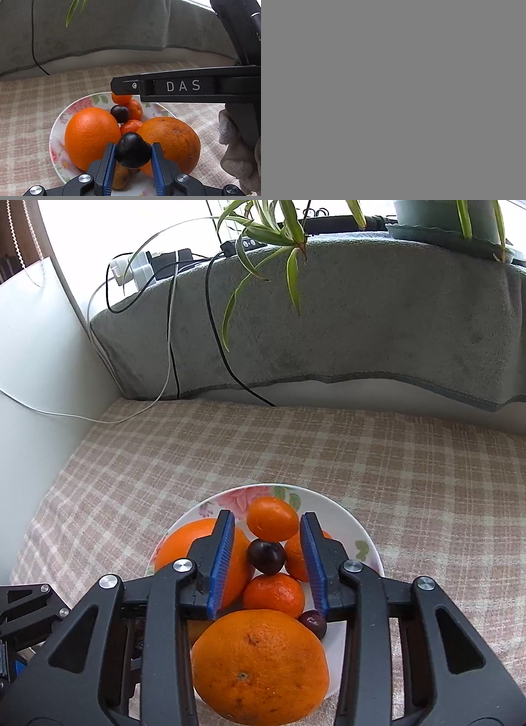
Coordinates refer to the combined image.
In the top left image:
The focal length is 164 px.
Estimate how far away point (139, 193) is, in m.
0.154
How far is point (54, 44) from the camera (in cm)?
30.4
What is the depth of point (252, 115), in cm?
8.2
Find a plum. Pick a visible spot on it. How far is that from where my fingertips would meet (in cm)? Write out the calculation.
Where the fingertips would meet: pixel (133, 148), depth ~ 13.1 cm
Plum: pixel (134, 153), depth ~ 10.8 cm
Ahead = object depth - fingertip depth = 10.8 - 13.1 = -2.3 cm
Right of the fingertips ~ 0.0 cm
Down from the fingertips ~ -0.2 cm
Distance = sqrt(ahead**2 + right**2 + down**2) = sqrt((-2.3)**2 + 0.0**2 + (-0.2)**2) = 2.3 cm
